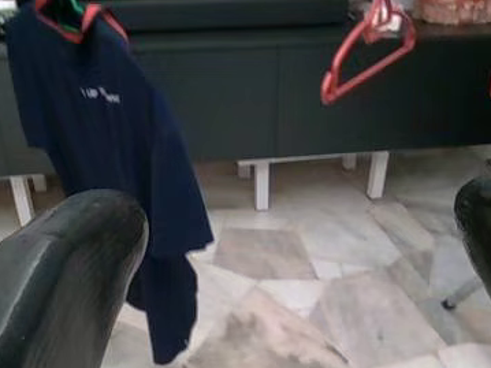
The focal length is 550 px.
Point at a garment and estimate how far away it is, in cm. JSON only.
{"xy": [105, 130], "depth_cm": 76.3}
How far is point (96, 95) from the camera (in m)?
0.74
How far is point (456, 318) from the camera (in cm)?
128.0
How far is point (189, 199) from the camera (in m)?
0.77
